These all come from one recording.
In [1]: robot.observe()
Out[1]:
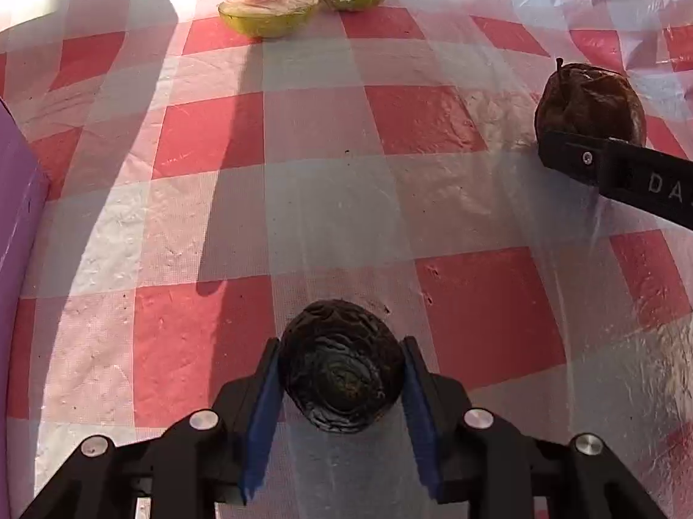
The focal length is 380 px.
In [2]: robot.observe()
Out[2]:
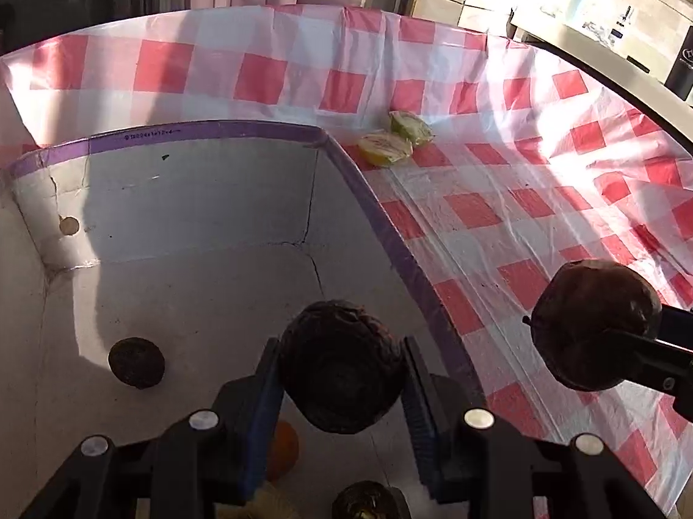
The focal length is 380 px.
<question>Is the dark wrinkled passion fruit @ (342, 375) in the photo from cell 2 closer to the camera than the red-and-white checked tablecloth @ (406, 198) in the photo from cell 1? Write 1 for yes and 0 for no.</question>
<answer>1</answer>
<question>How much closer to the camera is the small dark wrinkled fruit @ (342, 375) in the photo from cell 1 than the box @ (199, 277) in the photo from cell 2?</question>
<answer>18.4 centimetres</answer>
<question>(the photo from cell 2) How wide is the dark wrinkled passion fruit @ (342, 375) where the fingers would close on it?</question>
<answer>3.9 centimetres</answer>
